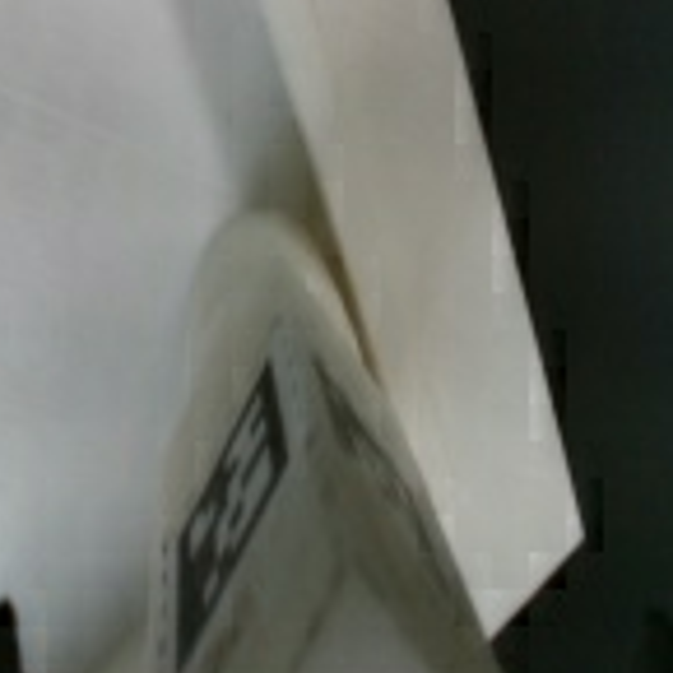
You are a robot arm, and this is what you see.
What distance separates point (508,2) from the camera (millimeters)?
About 156 millimeters.
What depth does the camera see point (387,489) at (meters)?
About 0.094 meters.
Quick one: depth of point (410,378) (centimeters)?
About 13.6 centimeters.
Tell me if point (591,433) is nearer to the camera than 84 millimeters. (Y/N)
N.
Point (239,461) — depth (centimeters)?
About 9.6 centimeters.
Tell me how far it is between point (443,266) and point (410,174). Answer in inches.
About 0.5 inches.
